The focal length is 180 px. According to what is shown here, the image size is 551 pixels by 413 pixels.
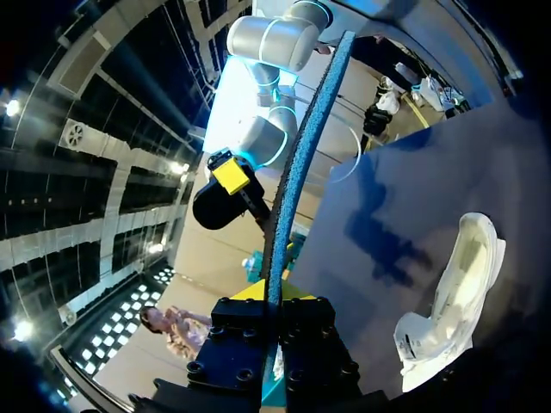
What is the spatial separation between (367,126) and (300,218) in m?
1.52

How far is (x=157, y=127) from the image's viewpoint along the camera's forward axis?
13.541ft

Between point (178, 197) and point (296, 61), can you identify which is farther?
point (178, 197)

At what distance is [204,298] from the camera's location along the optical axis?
234.5 cm

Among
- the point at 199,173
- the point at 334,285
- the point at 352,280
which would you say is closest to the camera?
the point at 352,280

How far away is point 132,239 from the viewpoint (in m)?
4.77

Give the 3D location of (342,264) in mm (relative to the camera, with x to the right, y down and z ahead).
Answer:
(231, 182, 567)

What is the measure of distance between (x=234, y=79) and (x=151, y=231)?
21.247 feet

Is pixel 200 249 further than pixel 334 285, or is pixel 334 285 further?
pixel 200 249

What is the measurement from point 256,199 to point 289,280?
2.678 ft

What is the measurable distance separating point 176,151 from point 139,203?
220.3 cm

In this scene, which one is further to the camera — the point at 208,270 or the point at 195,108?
the point at 195,108

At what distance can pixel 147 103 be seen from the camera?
3219 millimetres

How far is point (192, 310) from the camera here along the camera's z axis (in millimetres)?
2092

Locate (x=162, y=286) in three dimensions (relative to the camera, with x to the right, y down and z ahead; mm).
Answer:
(-4089, 2761, 5359)

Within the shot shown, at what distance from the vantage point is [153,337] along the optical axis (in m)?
1.30

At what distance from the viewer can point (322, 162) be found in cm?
217.6

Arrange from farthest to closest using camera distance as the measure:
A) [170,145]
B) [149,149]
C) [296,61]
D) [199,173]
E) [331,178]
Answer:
[170,145], [149,149], [199,173], [331,178], [296,61]

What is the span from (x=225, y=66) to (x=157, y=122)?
14.056ft

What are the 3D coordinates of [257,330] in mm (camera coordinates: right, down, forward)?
(-7, 50, 65)

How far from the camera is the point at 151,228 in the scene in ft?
18.82

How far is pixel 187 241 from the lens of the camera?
2363 millimetres

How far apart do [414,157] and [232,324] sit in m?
0.56
